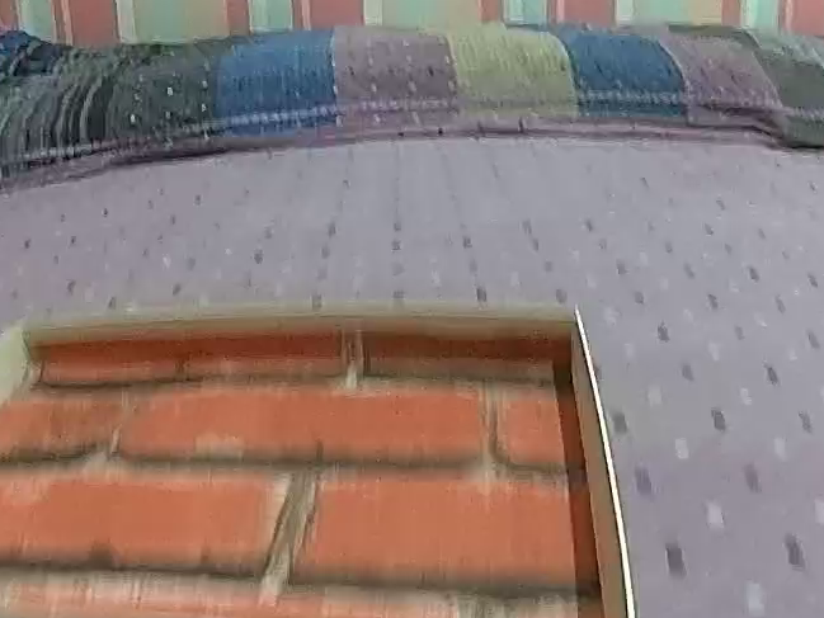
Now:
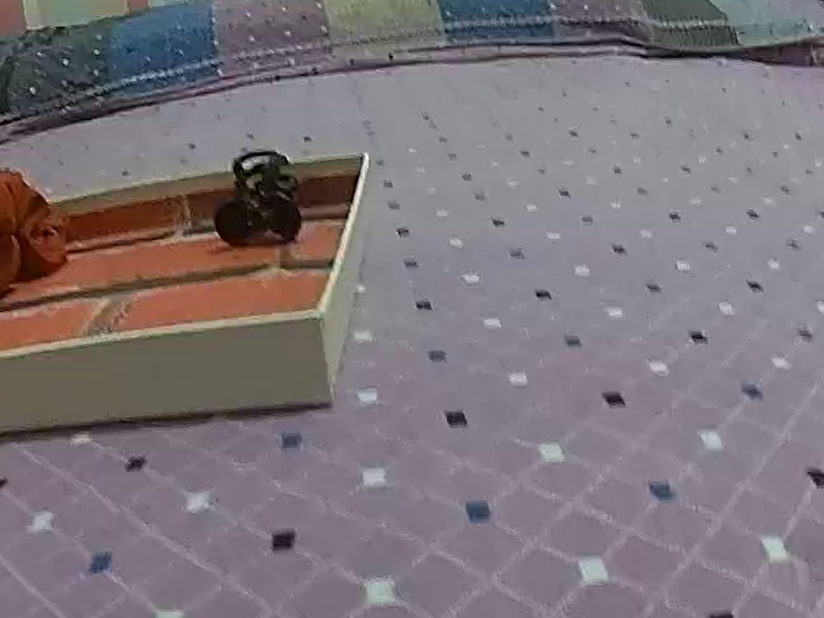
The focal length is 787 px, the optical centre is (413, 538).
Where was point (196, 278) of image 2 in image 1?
[393, 466]
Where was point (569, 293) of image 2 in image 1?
[821, 555]
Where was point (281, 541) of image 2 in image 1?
out of view
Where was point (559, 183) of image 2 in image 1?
[763, 358]
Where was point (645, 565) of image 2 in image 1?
out of view
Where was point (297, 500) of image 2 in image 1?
out of view
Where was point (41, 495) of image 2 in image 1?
out of view
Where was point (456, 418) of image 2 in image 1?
out of view
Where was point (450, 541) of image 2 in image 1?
out of view
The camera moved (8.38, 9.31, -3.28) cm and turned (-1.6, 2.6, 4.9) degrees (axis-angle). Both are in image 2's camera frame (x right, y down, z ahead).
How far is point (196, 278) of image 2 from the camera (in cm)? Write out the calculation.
Same point in image 1: (393, 466)
Lens distortion: too large to triangulate
Depth: about 37.7 cm
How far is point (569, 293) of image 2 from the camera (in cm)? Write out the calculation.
Same point in image 1: (821, 555)
Lens distortion: too large to triangulate
Depth: about 33.0 cm
